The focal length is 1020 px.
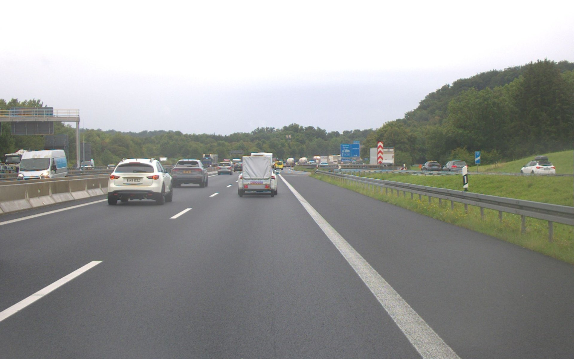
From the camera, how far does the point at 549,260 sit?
16.0 metres

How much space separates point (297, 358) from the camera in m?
8.00

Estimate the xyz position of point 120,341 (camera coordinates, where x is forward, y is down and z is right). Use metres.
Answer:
(8.71, 1.40, -1.40)

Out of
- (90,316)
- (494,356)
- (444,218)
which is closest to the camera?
(494,356)

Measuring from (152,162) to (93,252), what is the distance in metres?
18.3

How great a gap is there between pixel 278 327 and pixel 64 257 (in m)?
7.56

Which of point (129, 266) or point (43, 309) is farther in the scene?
point (129, 266)

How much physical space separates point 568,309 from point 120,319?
4.65 m

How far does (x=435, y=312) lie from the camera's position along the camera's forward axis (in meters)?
10.6

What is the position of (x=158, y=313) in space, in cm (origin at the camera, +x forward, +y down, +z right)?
(1043, 139, -129)

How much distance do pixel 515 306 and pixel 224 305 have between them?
3110 mm

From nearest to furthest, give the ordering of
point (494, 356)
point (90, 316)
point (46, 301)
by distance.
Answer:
1. point (494, 356)
2. point (90, 316)
3. point (46, 301)

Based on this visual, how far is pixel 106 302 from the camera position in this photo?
11.0m

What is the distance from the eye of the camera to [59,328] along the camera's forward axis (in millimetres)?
9346

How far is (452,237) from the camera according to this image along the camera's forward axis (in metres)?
20.7

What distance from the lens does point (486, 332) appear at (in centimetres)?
924

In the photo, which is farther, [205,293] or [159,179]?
[159,179]

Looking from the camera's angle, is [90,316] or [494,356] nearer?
[494,356]

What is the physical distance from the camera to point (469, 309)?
1057cm

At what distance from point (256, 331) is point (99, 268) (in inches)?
223

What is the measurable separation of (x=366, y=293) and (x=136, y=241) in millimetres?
8147

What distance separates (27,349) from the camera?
8.22m

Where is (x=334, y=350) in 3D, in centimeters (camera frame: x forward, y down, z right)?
(838, 142, 40)
